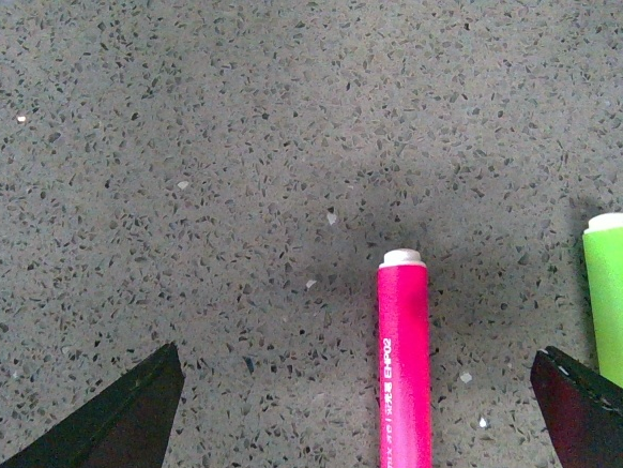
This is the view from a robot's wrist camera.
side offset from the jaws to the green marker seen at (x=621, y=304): Right: 8.3 cm.
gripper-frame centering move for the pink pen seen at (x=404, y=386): Right: 1.8 cm, down: 2.3 cm.
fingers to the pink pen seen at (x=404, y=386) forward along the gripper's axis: 1.3 cm.
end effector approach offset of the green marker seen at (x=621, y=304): 2.7 cm.
